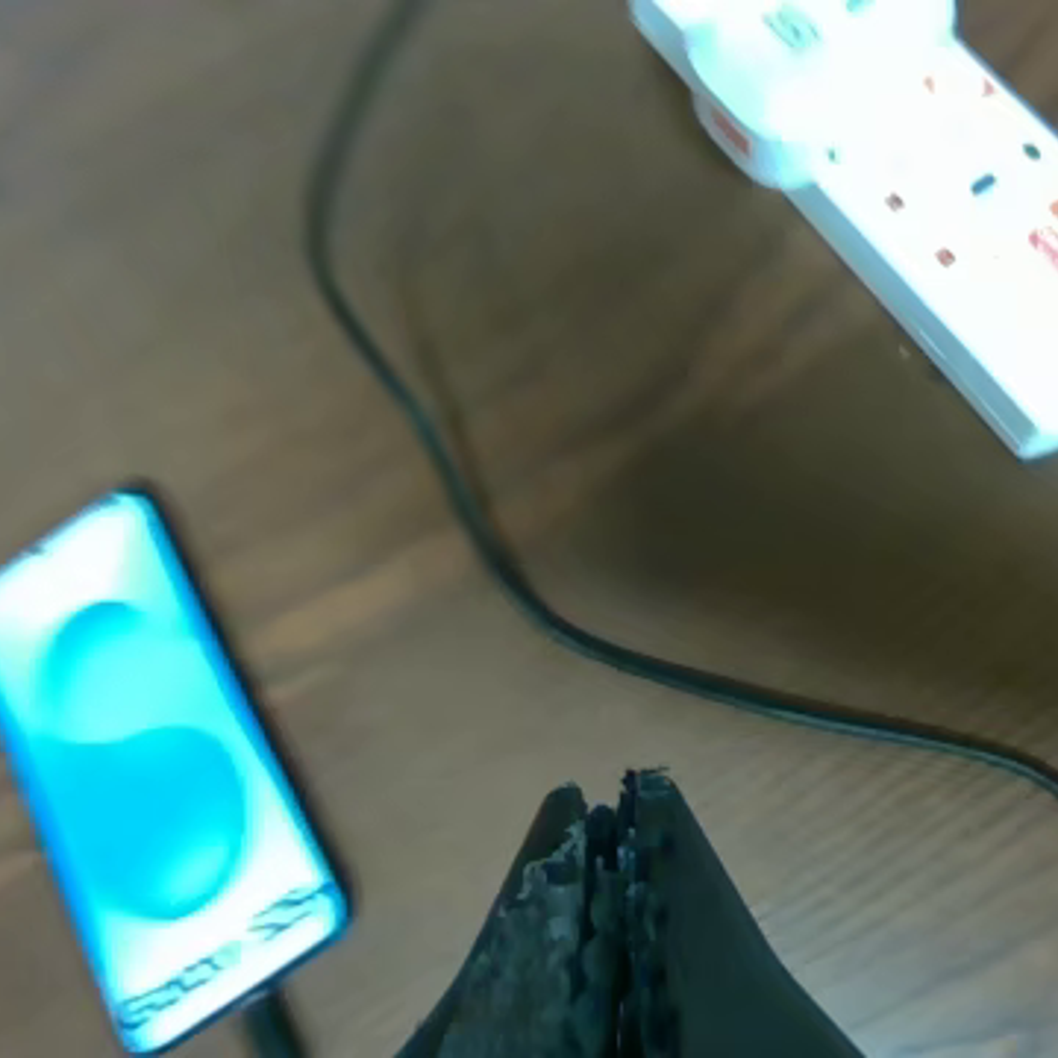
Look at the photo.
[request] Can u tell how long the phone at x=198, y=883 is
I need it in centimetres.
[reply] 15.4 centimetres
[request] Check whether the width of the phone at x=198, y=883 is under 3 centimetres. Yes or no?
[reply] no
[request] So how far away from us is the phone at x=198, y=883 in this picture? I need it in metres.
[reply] 0.267 metres
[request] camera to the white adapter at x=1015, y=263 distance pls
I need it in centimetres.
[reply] 25.4 centimetres
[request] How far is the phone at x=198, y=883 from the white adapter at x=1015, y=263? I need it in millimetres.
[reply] 282 millimetres
